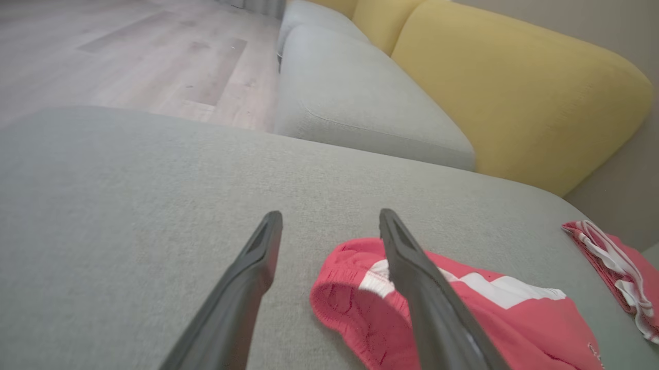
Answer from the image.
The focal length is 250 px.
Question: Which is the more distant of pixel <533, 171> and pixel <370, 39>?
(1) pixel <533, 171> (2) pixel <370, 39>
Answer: (2) pixel <370, 39>

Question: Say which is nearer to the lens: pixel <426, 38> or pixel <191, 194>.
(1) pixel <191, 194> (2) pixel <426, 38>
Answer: (1) pixel <191, 194>

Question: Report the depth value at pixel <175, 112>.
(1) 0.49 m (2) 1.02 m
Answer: (2) 1.02 m

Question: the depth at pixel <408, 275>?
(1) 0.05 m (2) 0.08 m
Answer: (2) 0.08 m

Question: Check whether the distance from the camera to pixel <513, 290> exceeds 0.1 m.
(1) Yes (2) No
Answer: (1) Yes

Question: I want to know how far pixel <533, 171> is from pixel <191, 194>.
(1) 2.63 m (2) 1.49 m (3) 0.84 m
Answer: (3) 0.84 m

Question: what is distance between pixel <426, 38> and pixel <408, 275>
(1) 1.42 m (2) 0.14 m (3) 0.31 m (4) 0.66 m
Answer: (1) 1.42 m

